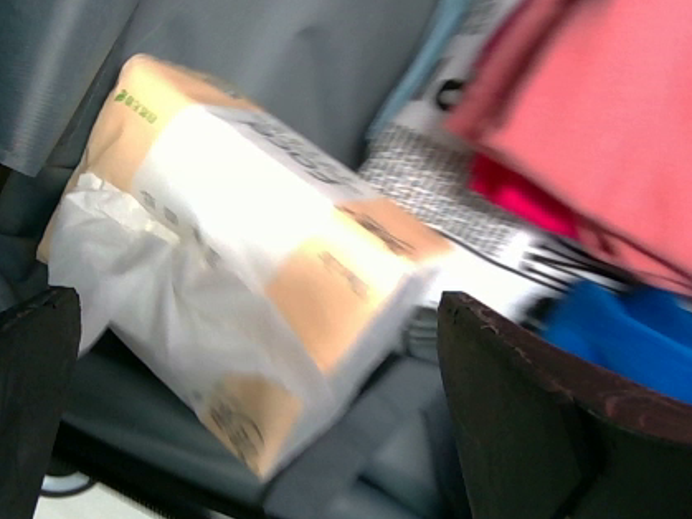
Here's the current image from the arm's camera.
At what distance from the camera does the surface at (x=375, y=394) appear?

Close to 29.6 cm.

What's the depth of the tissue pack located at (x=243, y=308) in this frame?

I'd estimate 21.6 cm.

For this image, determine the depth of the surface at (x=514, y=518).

Roughly 10.5 cm from the viewpoint.

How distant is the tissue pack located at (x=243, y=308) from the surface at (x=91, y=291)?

That's roughly 6.1 cm.

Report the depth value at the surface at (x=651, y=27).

Maybe 20.6 cm.

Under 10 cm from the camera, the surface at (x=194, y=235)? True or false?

False.

